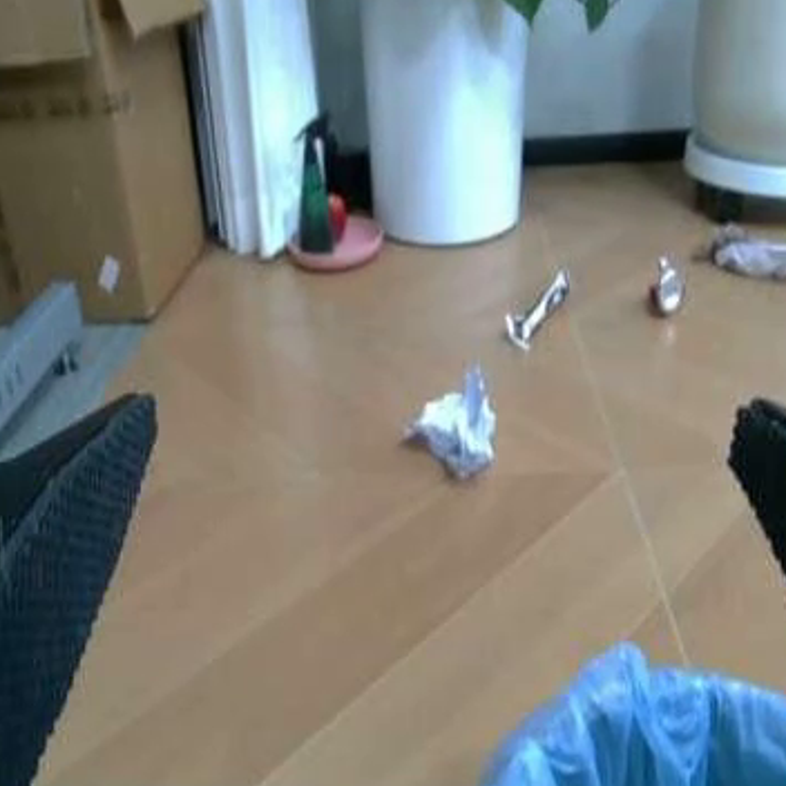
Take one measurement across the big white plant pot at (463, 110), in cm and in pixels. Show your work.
Actual size ≈ 32.4 cm
Edge pixels: (370, 115), (524, 108)
Size in pixels = √((524 - 370)² + (115 - 108)²) = 154 px
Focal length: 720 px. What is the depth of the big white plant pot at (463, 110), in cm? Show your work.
Depth = focal length × actual size / size in pixels = 720 × 32.4 / 154 = 151.5 cm
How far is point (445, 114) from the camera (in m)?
1.44
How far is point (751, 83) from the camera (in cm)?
143.2
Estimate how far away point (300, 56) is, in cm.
146.8
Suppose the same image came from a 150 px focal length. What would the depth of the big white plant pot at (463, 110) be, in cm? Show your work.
Depth = focal length × actual size / size in pixels = 150 × 32.4 / 154 = 31.6 cm
